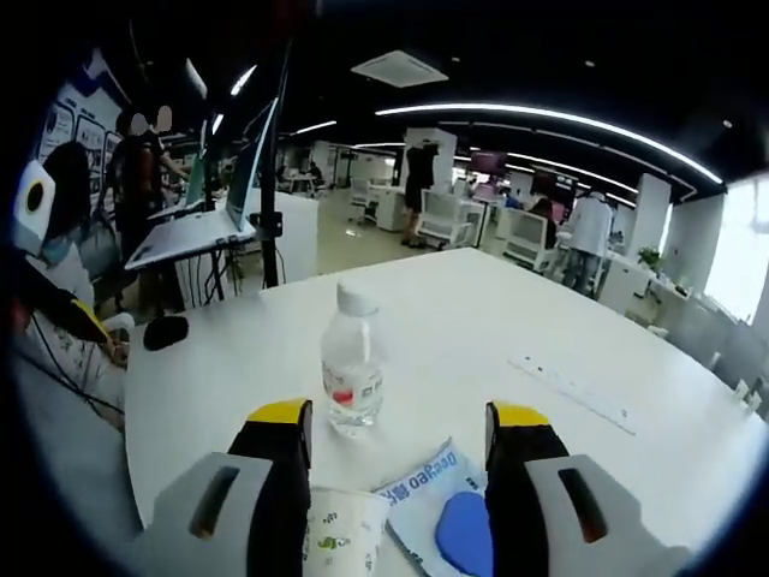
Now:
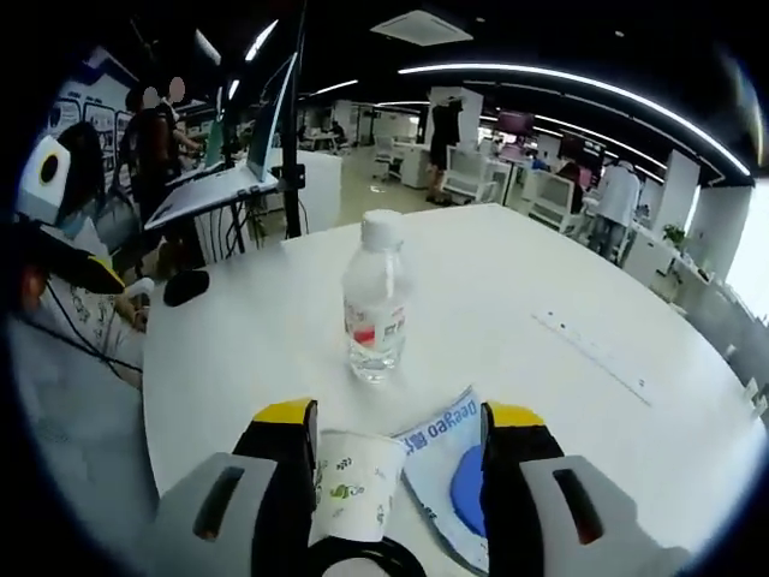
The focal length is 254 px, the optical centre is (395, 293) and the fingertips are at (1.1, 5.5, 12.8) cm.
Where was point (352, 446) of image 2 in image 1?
[337, 502]
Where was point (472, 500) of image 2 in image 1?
[458, 544]
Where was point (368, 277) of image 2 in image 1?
[346, 333]
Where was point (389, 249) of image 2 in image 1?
[364, 315]
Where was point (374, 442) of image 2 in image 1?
[357, 498]
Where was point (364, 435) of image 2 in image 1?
[347, 492]
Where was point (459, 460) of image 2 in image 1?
[443, 508]
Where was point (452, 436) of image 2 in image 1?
[434, 487]
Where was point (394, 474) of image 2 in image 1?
[379, 525]
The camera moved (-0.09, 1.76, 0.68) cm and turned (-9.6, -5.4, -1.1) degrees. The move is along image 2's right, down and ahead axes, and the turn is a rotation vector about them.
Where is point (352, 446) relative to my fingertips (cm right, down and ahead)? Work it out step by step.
Same point in image 1: (337, 502)
Lens distortion: too large to triangulate
Depth ≈ 14.6 cm
Right of the camera ≈ -2.8 cm
Down from the camera ≈ 10.2 cm
Offset = (right, down, depth) - fingertips = (-2.8, 10.2, 14.6) - (1.1, 5.5, 12.8) = (-3.9, 4.7, 1.8) cm
Would closing now pinch that exact spot? no
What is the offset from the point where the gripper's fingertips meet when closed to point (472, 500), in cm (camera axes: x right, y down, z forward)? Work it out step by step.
Same point in image 1: (458, 544)
Lens distortion: too large to triangulate
Depth ≈ 15.4 cm
Right of the camera ≈ 6.6 cm
Down from the camera ≈ 17.6 cm
Offset = (right, down, depth) - fingertips = (6.6, 17.6, 15.4) - (1.1, 5.5, 12.8) = (5.5, 12.1, 2.6) cm
Would closing now pinch that exact spot? no
